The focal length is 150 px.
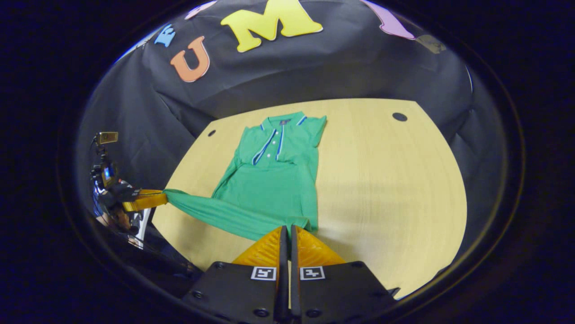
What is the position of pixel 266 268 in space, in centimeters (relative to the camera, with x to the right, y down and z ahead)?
(-1.2, 6.7, 6.2)

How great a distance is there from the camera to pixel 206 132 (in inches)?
27.98

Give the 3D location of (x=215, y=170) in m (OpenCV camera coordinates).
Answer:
(-0.243, 0.016, 0.447)

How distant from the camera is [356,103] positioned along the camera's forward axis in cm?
45.5

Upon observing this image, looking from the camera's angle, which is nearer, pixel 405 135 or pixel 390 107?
pixel 405 135

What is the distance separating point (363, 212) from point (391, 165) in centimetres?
13.8

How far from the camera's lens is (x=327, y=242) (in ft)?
0.71

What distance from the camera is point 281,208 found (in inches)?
11.38

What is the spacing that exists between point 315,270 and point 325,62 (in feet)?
1.92

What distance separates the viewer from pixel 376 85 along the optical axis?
15.39 inches

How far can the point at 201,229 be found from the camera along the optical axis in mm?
306

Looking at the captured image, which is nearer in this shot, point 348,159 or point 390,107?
point 348,159

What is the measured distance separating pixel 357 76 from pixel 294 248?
0.59 metres

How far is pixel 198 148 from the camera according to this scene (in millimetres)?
616

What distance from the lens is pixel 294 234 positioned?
11.8cm

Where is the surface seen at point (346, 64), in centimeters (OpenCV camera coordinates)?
(20.8, -40.6, 35.2)

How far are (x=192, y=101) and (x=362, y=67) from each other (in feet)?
2.90

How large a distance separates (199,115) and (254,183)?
0.74 meters

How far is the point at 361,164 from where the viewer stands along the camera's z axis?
293 millimetres

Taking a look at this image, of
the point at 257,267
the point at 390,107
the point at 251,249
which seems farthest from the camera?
the point at 390,107

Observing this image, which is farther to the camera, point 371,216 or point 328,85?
point 328,85

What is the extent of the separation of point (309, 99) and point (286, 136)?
10.42 inches

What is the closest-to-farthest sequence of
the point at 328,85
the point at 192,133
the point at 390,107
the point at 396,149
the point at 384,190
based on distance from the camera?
the point at 384,190
the point at 396,149
the point at 390,107
the point at 328,85
the point at 192,133
